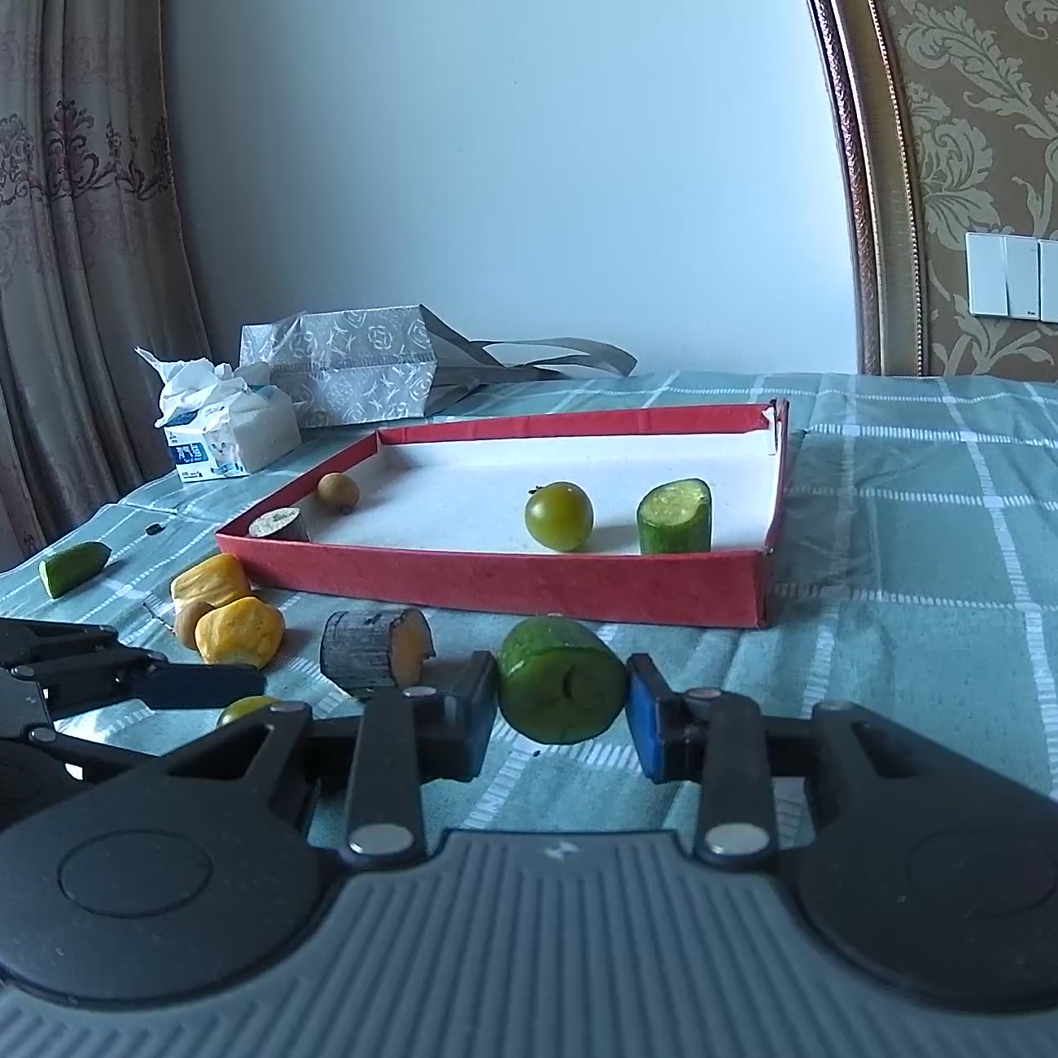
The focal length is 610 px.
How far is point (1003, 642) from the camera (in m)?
0.185
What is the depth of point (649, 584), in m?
0.230
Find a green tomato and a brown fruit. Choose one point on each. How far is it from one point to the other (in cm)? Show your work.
Green tomato: pixel (561, 516), depth ~ 29.7 cm
Brown fruit: pixel (338, 494), depth ~ 40.2 cm
Offset across the image ~ 15.4 cm
Depth offset = 40.2 - 29.7 = 10.5 cm
Total distance = sqrt(offset across the image**2 + depth offset**2) = sqrt(15.4**2 + 10.5**2) = 18.6 cm
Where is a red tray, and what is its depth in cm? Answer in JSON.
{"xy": [420, 512], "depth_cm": 38.7}
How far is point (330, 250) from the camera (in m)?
0.928
